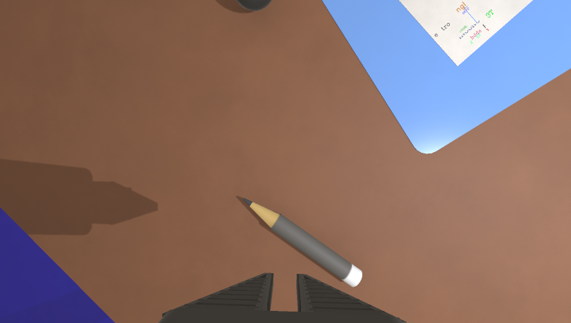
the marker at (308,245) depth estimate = 0.24 metres.
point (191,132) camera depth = 0.26 metres.
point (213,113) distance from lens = 0.25 metres.
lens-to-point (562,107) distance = 0.24 metres.
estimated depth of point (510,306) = 0.25 metres.
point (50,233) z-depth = 0.26 metres.
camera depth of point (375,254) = 0.25 metres.
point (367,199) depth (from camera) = 0.25 metres.
